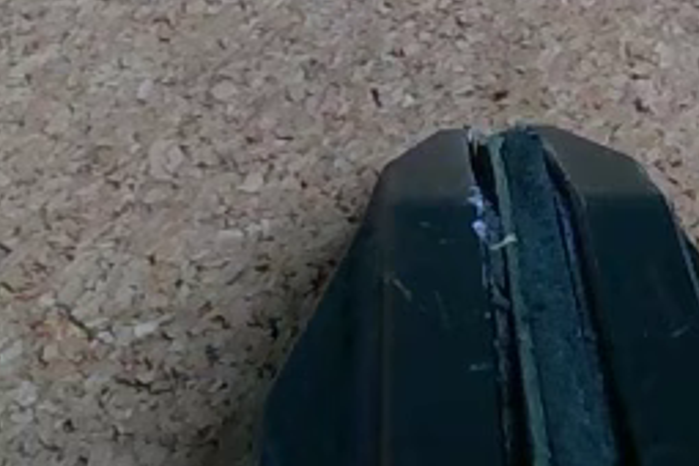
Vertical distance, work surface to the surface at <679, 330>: 3 centimetres
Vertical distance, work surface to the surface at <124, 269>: 0 centimetres
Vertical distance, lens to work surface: 9 centimetres
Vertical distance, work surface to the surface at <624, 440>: 3 centimetres
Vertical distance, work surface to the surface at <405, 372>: 3 centimetres
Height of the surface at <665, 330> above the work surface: 3 centimetres
